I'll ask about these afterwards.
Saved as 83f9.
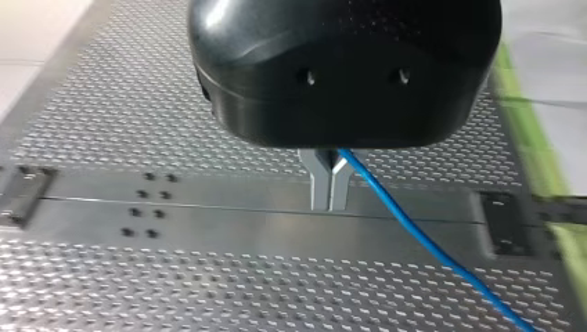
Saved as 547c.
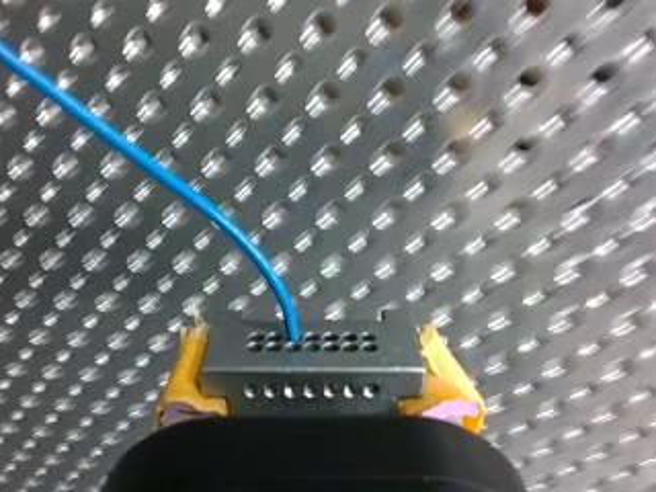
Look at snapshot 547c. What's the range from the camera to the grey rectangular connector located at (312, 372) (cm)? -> Around 12.0 centimeters.
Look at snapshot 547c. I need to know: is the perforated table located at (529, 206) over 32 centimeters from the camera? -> No.
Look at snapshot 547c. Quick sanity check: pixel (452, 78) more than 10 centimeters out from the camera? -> Yes.
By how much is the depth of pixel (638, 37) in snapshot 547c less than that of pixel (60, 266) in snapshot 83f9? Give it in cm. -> 31.3 centimeters.
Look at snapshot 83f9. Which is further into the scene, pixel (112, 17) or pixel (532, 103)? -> Pixel (112, 17).
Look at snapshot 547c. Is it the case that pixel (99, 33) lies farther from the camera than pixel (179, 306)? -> No.
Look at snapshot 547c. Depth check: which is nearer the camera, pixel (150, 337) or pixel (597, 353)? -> Pixel (597, 353).
